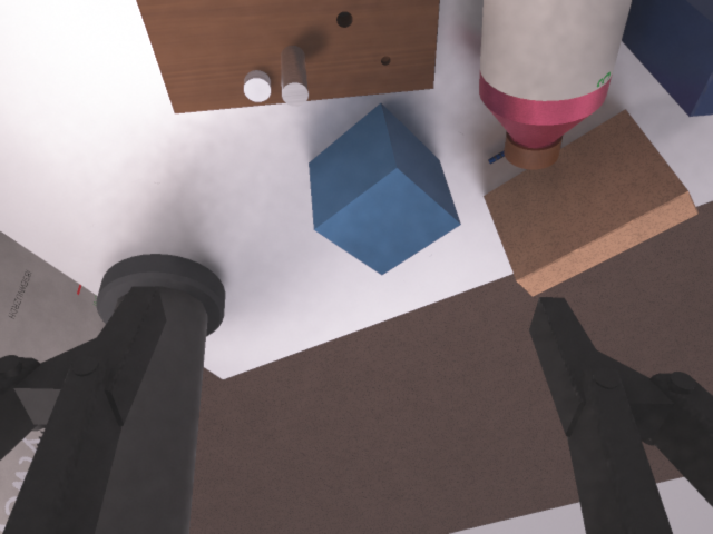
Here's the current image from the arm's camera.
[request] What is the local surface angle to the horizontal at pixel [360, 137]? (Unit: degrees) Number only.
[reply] 90
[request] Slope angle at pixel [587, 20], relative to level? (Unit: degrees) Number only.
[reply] 4
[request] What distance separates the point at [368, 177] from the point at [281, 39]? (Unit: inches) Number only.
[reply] 3.1
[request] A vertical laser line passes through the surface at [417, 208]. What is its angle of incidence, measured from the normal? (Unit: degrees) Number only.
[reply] 0
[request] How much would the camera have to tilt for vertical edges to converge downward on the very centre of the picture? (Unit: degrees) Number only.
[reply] 49
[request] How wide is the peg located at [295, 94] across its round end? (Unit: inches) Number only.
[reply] 0.5
